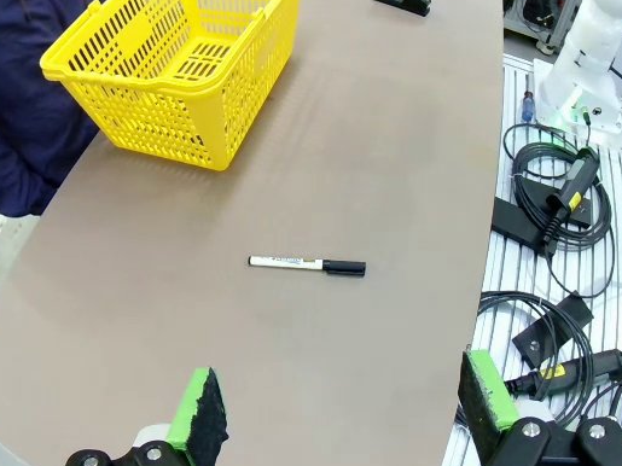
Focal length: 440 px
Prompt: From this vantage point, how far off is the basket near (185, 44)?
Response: 703mm

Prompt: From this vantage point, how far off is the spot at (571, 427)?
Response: 495mm

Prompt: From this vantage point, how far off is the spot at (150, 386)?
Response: 442mm

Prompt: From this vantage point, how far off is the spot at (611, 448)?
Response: 74mm

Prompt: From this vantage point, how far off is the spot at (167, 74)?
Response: 674mm

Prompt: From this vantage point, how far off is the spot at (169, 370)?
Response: 451mm

